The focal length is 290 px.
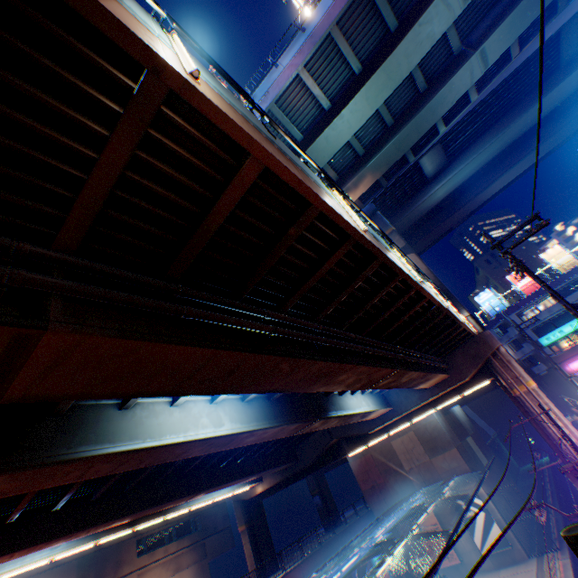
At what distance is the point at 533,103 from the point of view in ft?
89.8

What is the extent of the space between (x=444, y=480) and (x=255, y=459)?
18.7 meters

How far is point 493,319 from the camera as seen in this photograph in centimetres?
4947

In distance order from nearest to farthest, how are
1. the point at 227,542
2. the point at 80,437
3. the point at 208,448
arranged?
the point at 80,437 < the point at 208,448 < the point at 227,542

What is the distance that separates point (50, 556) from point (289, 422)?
17.6 metres

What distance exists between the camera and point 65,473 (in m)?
8.16

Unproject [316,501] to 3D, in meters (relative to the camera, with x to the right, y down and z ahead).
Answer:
(3.96, 30.54, 41.50)

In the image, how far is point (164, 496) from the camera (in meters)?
18.5

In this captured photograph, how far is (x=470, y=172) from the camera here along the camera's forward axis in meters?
31.2

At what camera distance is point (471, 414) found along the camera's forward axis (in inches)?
2739

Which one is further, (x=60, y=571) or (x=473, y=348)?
(x=60, y=571)

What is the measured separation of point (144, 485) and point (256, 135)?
21.6m

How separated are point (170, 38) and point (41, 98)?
2.31 meters

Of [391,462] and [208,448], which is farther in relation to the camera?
[391,462]

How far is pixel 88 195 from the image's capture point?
13.5 ft

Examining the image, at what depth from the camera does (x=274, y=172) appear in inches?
201

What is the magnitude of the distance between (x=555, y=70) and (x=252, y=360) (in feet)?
128

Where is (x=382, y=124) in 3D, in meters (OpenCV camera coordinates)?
(7.44, -13.12, 23.00)

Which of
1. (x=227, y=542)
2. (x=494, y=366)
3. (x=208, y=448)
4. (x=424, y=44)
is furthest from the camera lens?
(x=227, y=542)

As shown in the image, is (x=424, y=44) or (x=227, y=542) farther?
(x=227, y=542)

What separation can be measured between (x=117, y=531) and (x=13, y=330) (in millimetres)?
24482

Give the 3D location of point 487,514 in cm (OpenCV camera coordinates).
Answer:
(1792, 2037, 2612)

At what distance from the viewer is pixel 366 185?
25.2 m
